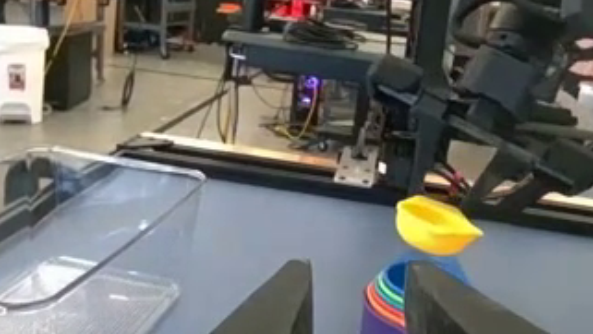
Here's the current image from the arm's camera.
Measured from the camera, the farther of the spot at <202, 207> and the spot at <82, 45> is the spot at <82, 45>.
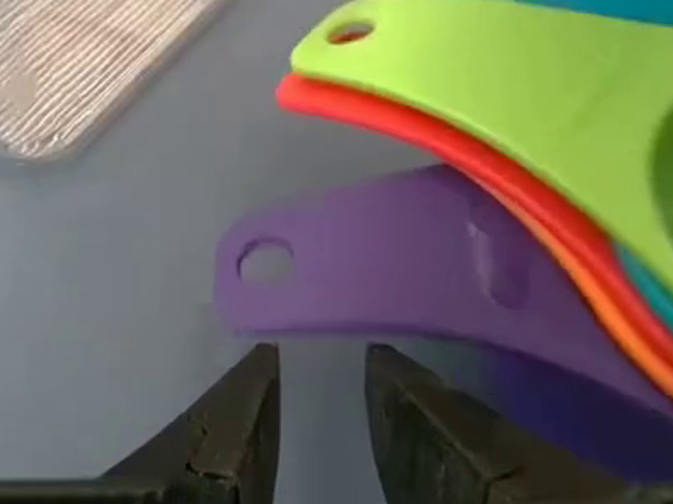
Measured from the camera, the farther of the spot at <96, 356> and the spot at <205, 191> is the spot at <205, 191>.
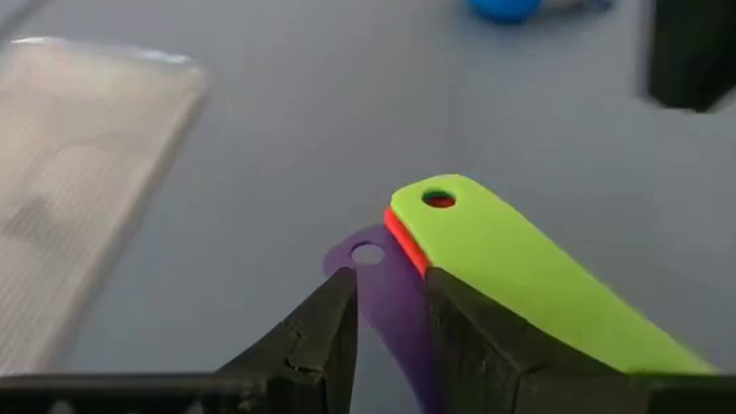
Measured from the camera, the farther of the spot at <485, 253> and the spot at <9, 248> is the spot at <9, 248>.
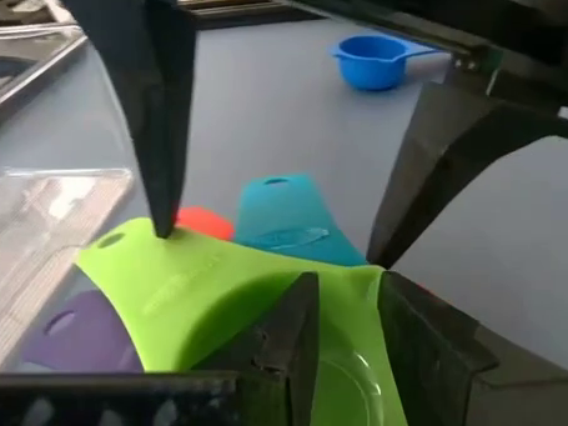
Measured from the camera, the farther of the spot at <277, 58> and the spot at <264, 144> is the spot at <277, 58>.
